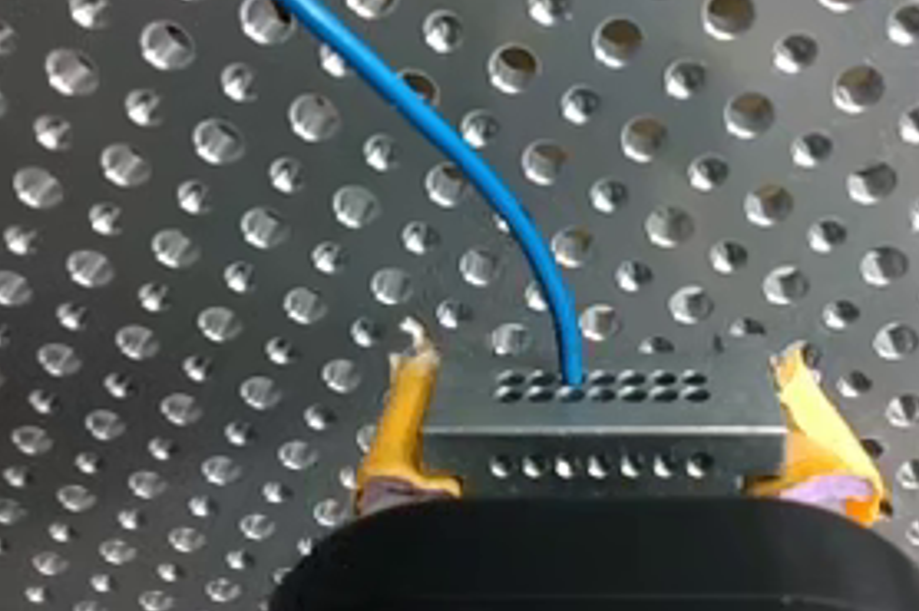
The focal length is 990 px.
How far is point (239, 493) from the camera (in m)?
0.248
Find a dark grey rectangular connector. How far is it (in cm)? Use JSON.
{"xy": [666, 431], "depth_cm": 12.0}
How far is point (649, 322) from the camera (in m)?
0.215
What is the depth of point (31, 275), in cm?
21.3
